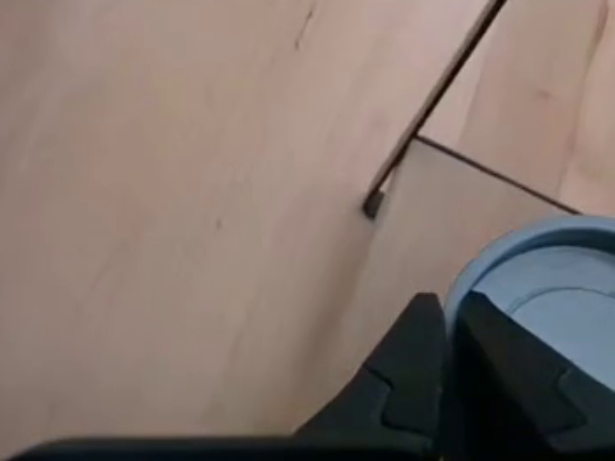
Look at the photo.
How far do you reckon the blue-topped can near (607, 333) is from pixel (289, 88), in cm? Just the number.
15.0

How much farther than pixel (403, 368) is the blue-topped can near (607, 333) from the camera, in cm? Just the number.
3.3

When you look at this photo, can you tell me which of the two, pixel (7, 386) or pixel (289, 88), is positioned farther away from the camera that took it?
pixel (289, 88)

